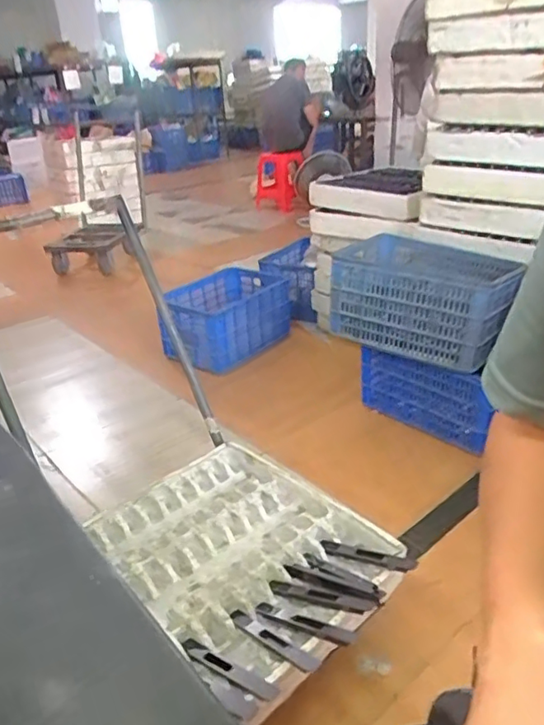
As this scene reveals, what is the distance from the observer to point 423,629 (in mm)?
1129

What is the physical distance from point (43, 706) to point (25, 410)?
166.7 centimetres

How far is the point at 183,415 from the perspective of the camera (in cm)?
190.2

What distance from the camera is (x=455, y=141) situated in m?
1.663

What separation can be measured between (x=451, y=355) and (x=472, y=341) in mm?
65

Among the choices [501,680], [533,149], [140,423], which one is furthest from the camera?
[140,423]

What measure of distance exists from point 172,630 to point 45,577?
0.641 m

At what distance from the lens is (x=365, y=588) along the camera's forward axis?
0.962 metres

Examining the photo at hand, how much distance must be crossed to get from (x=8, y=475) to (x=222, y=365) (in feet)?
5.174

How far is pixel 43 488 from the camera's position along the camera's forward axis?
0.452 meters

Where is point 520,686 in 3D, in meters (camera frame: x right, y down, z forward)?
(0.100, 0.130, 0.227)

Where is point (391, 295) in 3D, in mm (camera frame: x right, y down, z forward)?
(334, -188, 1587)

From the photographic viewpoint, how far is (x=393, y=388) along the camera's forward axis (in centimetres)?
173.5

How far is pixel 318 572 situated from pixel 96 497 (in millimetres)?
711

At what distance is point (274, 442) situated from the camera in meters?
1.727

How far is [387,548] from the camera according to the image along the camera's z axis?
1.047 meters

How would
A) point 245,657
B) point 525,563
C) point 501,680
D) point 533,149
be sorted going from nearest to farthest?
point 501,680 < point 525,563 < point 245,657 < point 533,149

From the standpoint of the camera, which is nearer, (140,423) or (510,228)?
(510,228)

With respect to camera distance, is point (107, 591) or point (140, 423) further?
point (140, 423)

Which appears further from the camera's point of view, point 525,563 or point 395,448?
point 395,448

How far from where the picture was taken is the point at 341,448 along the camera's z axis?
5.517 feet

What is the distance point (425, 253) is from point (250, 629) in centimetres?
122.0

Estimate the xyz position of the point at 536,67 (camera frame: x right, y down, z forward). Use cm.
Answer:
(69.1, -76.9, 147.6)
